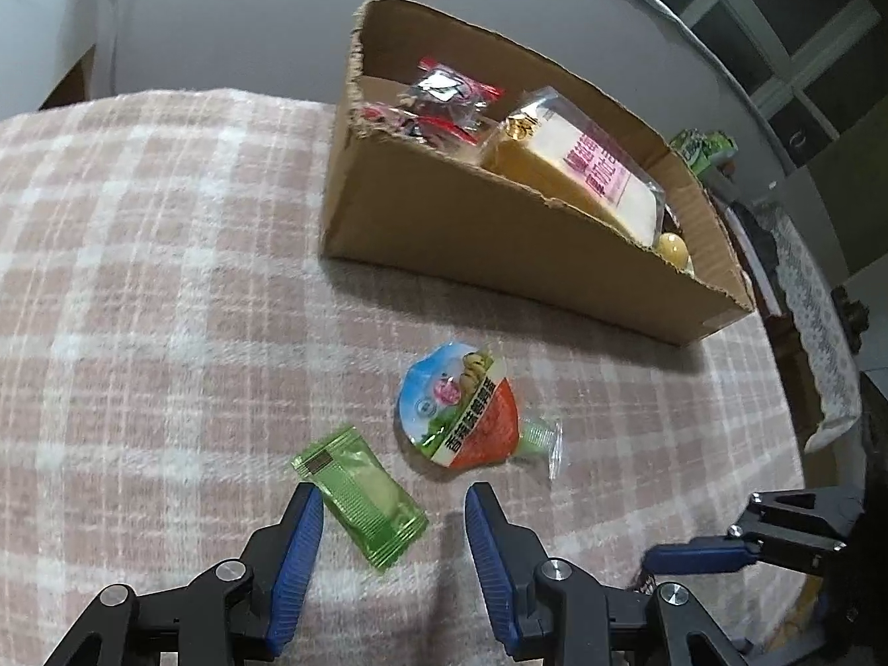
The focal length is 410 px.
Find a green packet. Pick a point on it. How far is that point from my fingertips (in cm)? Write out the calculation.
Where the fingertips would meet: pixel (395, 494), depth ≈ 13.1 cm
Green packet: pixel (372, 508), depth ≈ 13.0 cm
Forward = object depth - fingertip depth = 13.0 - 13.1 = -0.1 cm
Right of the fingertips ≈ -0.8 cm
Down from the fingertips ≈ 0.5 cm
Distance = √(forward² + right² + down²) = √((-0.1)² + (-0.8)² + 0.5²) = 0.9 cm
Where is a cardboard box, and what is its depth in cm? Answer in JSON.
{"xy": [405, 206], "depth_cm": 12.4}
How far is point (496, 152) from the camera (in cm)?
18.6
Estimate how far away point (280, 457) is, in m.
0.126
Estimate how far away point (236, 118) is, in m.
0.165
